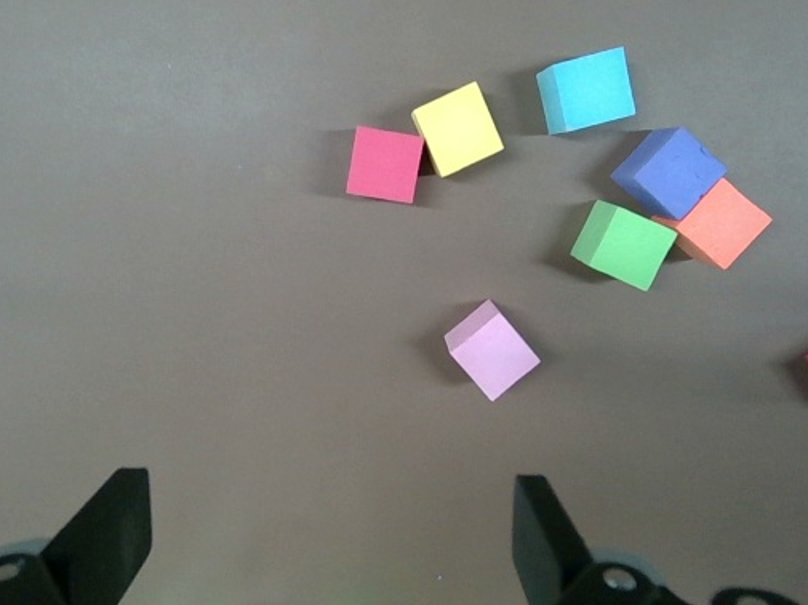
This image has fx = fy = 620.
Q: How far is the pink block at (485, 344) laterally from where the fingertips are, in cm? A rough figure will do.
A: For the pink block at (485, 344): 12cm right.
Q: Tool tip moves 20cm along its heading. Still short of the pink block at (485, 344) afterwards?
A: Yes.
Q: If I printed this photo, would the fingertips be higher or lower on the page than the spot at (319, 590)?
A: The fingertips are higher in the photo.
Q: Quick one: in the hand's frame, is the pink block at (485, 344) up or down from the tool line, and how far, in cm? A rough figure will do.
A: It's 4cm down in the gripper's frame.
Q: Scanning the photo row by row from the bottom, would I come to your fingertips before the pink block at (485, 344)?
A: Yes.
